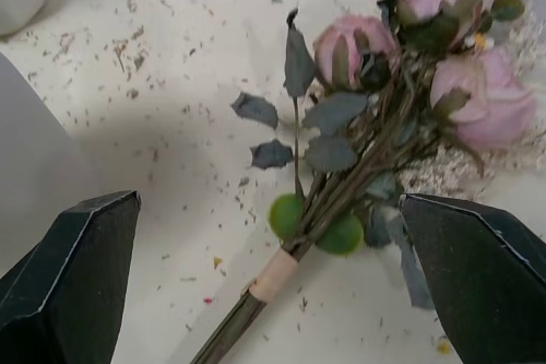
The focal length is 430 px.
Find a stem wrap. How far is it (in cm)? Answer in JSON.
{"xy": [273, 276], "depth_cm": 20.7}
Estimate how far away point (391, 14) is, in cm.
20.3
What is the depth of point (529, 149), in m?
0.262
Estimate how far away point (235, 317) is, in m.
0.201
